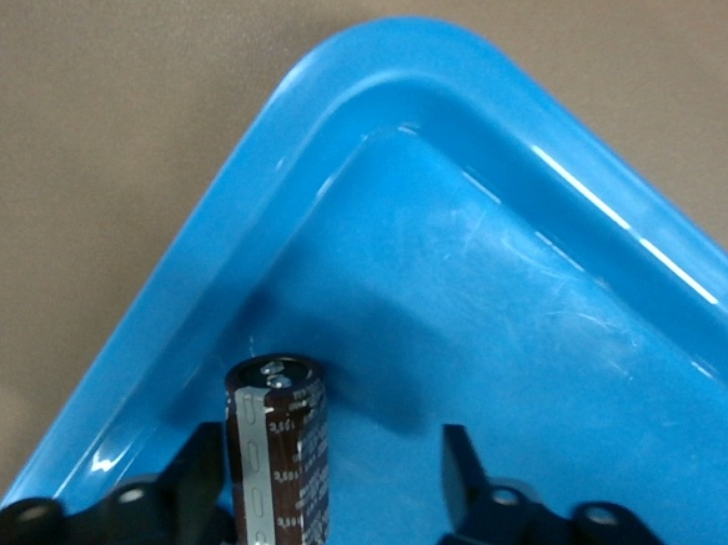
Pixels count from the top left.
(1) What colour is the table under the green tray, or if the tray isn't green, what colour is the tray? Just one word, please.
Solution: Blue
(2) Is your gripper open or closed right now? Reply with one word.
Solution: Open
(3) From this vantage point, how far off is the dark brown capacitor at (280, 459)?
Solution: around 12.7 cm
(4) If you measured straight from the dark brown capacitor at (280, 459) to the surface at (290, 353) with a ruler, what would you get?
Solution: around 3.7 cm
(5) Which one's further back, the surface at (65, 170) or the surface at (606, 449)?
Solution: the surface at (606, 449)
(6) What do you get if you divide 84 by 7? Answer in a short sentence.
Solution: 84 divided by 7 is 12.
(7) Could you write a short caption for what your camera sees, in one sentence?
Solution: A cylindrical component stands near the gripper's fingers in a shiny, round-cornered container.
